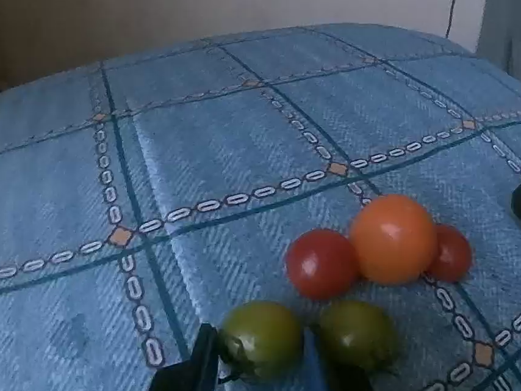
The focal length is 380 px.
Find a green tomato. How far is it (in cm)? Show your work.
Position in the image: (262, 340)
Endpoints: (260, 300), (260, 380)
Span in the image = 380 − 300 = 80 px
True span ≈ 2.6 cm
Distance = focal length × true span ÷ span in the image = 380 × 2.6 ÷ 80 = 12.3 cm
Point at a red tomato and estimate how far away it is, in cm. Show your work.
Position in the image: (321, 264)
Endpoints: (288, 278), (354, 251)
Span in the image = √((354 − 288)² + (278 − 251)²) = 71 px
True span ≈ 2.9 cm
Distance = focal length × true span ÷ span in the image = 380 × 2.9 ÷ 71 = 15.5 cm
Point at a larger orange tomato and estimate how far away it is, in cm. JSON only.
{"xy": [394, 239], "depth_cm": 13.6}
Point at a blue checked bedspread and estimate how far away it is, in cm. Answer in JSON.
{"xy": [17, 221], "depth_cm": 18.1}
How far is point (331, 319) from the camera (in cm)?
12.6
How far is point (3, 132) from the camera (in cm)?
25.0
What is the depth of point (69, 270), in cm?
16.2
